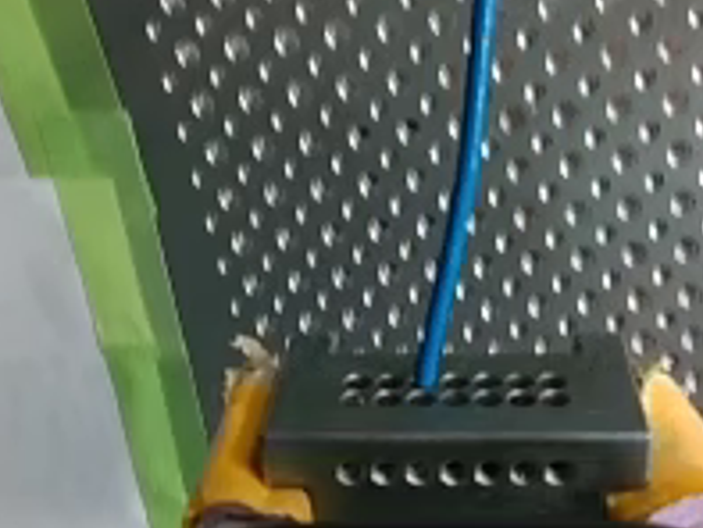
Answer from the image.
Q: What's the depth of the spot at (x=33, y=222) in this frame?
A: 18.7 in
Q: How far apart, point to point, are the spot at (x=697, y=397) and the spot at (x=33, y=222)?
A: 11.5 in
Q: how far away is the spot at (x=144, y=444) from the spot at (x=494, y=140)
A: 9.1 in
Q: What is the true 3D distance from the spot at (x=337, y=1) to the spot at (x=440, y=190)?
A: 3.3 in
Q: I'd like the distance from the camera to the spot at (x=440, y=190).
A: 16.6 in
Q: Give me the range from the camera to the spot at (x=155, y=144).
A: 17.3 in
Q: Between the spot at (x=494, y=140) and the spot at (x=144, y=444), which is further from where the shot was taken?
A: the spot at (x=144, y=444)
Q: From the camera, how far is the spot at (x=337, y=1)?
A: 15.5 in
